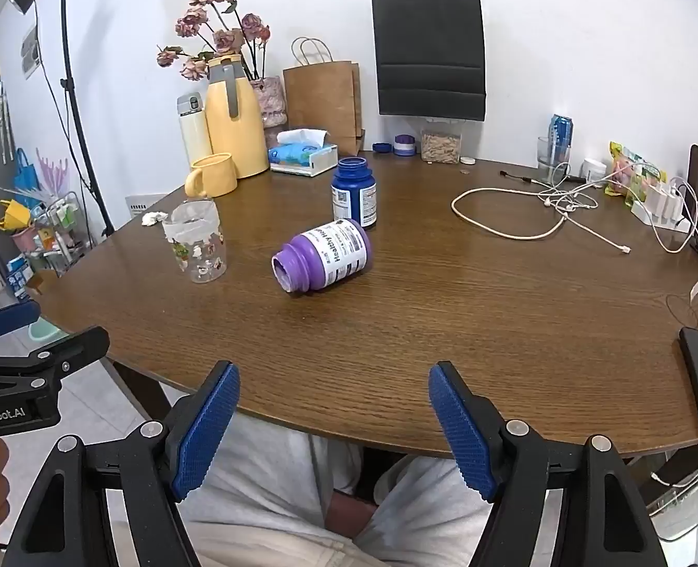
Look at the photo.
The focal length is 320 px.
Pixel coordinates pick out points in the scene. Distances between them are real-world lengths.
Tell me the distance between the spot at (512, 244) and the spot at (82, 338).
Approx. 485 millimeters.
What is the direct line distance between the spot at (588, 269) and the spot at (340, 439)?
Approx. 400 millimeters.
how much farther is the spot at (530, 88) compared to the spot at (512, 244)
Approx. 189 millimeters.
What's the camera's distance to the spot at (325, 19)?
Approx. 636 millimeters.
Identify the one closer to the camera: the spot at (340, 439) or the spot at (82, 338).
The spot at (82, 338).
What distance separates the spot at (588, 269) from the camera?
Approx. 363 millimeters.
